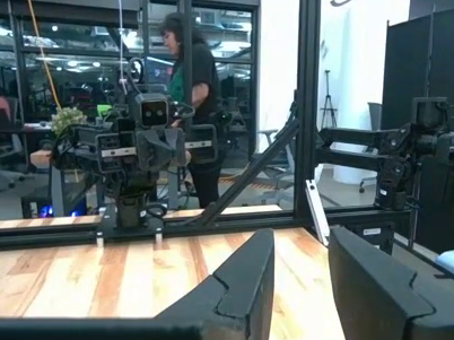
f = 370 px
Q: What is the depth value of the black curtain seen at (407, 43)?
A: approx. 2555 mm
